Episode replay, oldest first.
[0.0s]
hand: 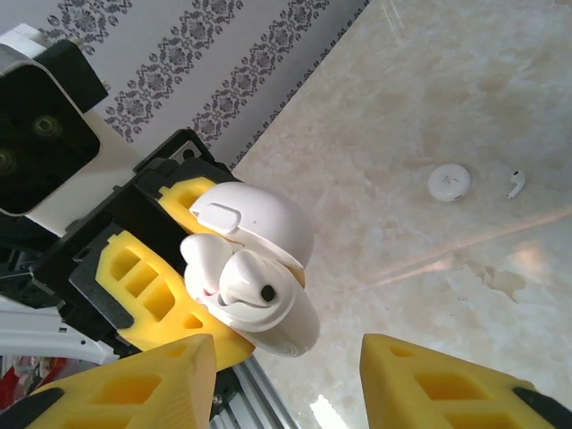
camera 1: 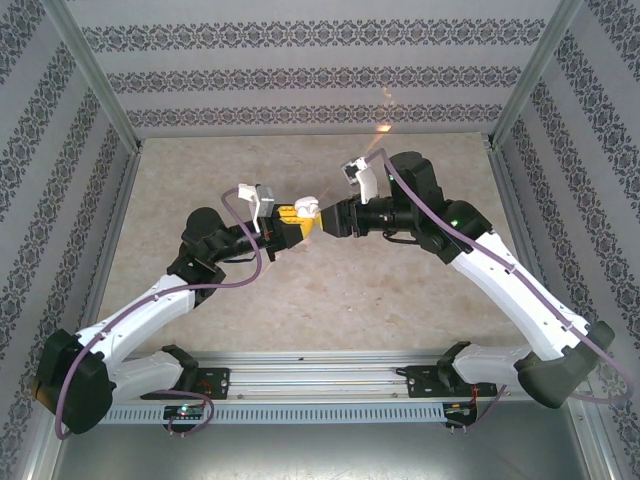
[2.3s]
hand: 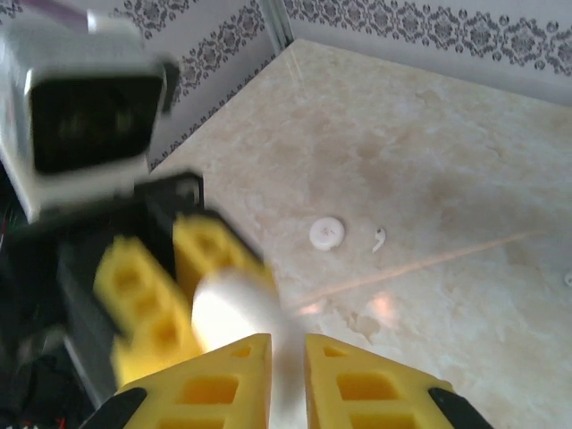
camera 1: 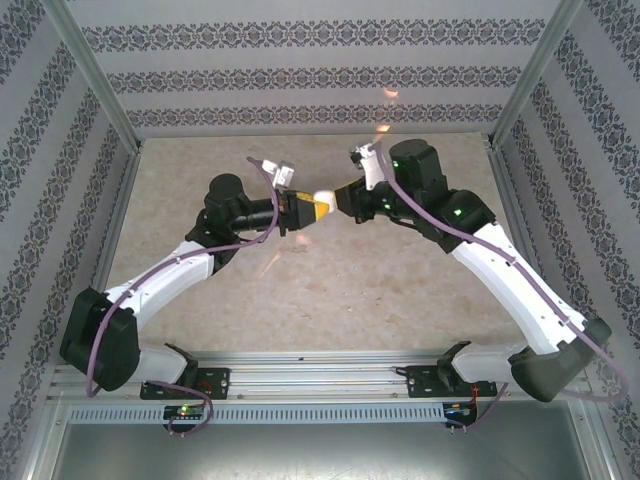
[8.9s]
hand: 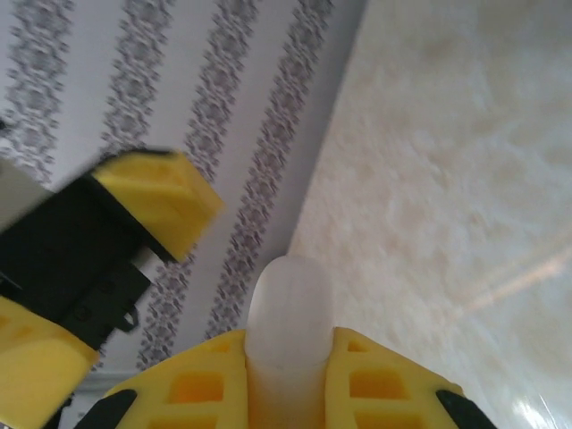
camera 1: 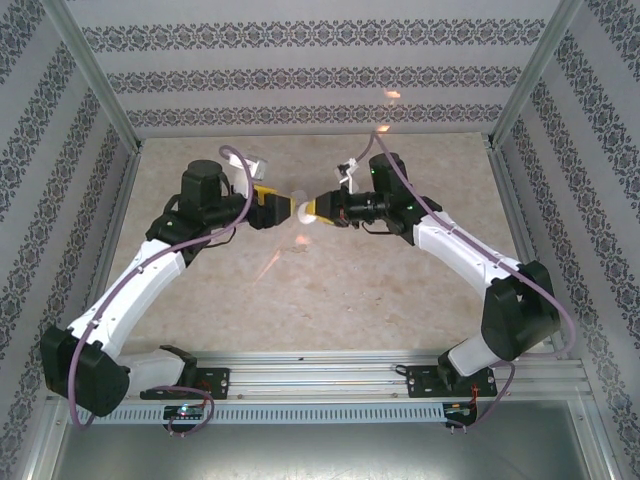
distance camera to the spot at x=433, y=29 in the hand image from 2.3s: 57 centimetres
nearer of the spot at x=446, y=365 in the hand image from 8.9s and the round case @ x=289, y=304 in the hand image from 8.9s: the round case @ x=289, y=304 in the hand image from 8.9s
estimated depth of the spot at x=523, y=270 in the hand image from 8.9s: 29 centimetres
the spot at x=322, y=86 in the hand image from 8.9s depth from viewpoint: 69 centimetres
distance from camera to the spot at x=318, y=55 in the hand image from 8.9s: 67 centimetres
